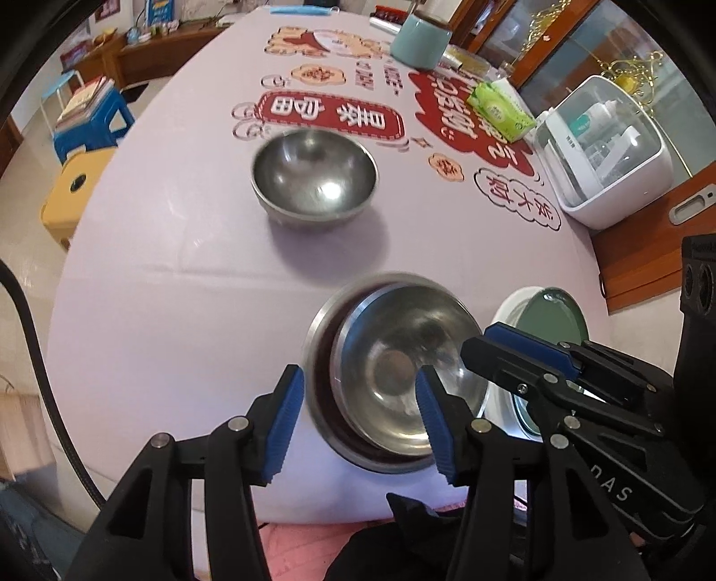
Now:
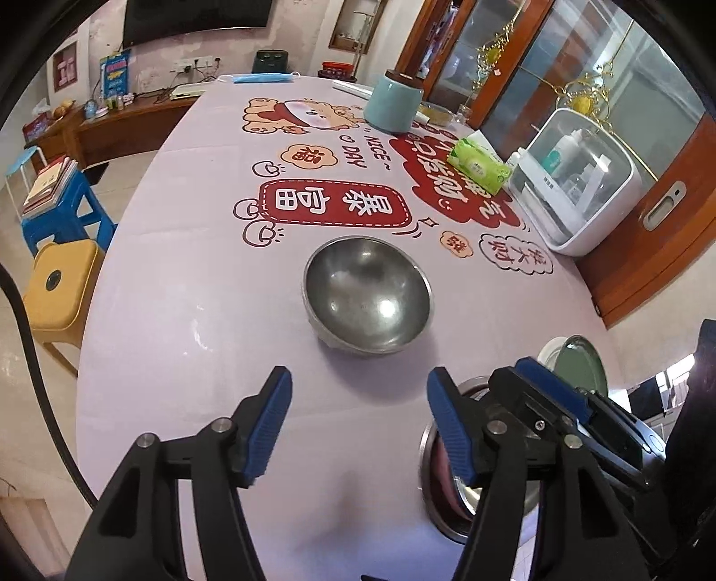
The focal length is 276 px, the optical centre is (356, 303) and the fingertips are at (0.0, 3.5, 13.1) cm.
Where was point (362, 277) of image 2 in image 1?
[317, 162]
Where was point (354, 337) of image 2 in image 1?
[291, 207]
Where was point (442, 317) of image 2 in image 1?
[404, 223]
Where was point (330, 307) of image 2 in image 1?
[276, 181]
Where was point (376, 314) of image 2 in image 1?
[321, 194]
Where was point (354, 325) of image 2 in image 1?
[296, 199]
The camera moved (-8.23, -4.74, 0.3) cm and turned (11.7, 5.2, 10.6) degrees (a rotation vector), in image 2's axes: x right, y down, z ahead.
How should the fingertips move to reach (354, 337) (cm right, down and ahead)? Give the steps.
Same point in image 1: (291, 207)
Lens distortion: small
Corrected for the turn = (291, 207) rotated by (-11.7, -5.2, -10.6) degrees = (256, 280)
Parallax in x = 256 - 354 = -98 px
Pixels from centre = 256 - 356 = -100 px
Depth = (focal length * move right - pixels from centre * move ahead) / parallax = (276 * (-8.23) - (-100) * 0.3) / (-98) = (-2271.48 - (-30)) / (-98) = -2241.48 / (-98) = 22.9 cm
Right of the camera = (x - centre x) * depth / focal length = (354 - 356) * 22.9 / 276 = -0.2 cm
Down from the camera = (y - centre y) * depth / focal length = (337 - 303) * 22.9 / 276 = 2.8 cm
From the fingertips = (right, down, depth) - fingertips = (-0.2, 2.8, 22.9) - (0.0, 3.5, 13.1) = (-0.2, -0.7, 9.8) cm
Between the fingers? no
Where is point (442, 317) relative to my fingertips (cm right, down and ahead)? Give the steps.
Same point in image 1: (404, 223)
Lens distortion: small
Corrected for the turn = (404, 223) rotated by (-11.7, -5.2, -10.6) degrees = (368, 277)
Parallax in x = 368 - 442 = -74 px
Pixels from centre = 368 - 356 = 12 px
Depth = (focal length * move right - pixels from centre * move ahead) / parallax = (276 * (-8.23) - 12 * 0.3) / (-74) = (-2271.48 - 3.6) / (-74) = -2275.08 / (-74) = 30.7 cm
Right of the camera: about 10.0 cm
Down from the camera: about 1.7 cm
From the fingertips = (right, down, depth) - fingertips = (10.0, 1.7, 30.7) - (0.0, 3.5, 13.1) = (10.0, -1.8, 17.6) cm
Between the fingers? no
